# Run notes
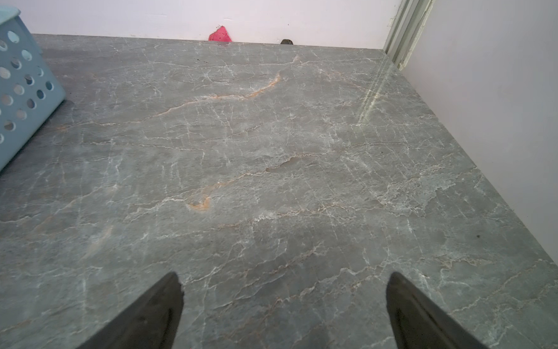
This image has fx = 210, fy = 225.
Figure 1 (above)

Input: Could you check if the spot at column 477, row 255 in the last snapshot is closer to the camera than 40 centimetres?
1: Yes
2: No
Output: 1: Yes
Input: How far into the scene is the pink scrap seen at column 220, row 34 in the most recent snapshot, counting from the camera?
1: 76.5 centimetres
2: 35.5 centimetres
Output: 2: 35.5 centimetres
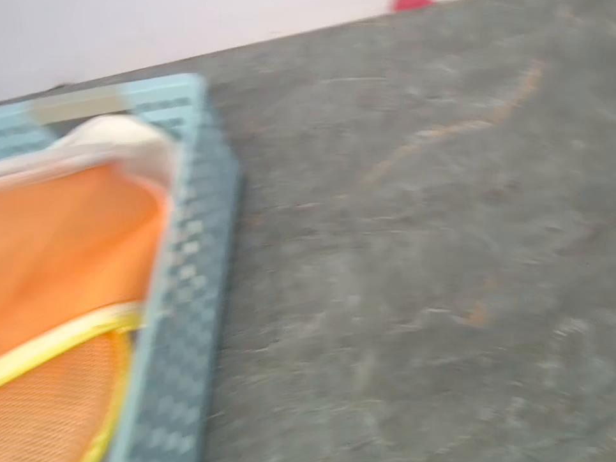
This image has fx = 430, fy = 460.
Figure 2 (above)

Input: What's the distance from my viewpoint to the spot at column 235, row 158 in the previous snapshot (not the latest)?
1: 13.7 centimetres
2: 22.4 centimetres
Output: 2: 22.4 centimetres
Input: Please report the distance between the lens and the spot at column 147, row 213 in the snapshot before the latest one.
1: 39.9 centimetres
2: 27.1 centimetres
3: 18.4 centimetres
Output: 3: 18.4 centimetres
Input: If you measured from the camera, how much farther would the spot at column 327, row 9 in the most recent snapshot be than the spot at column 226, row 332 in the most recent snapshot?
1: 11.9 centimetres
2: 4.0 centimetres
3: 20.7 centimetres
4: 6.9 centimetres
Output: 1: 11.9 centimetres
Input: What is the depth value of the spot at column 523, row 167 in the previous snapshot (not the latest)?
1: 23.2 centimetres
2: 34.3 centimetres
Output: 1: 23.2 centimetres
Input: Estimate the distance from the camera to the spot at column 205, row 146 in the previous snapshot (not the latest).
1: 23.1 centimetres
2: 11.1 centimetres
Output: 1: 23.1 centimetres
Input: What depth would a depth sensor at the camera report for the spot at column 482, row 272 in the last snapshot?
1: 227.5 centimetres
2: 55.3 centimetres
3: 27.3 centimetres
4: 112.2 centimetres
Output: 3: 27.3 centimetres
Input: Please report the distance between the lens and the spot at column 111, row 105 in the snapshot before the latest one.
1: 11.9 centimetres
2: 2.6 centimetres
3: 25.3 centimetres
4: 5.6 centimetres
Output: 3: 25.3 centimetres
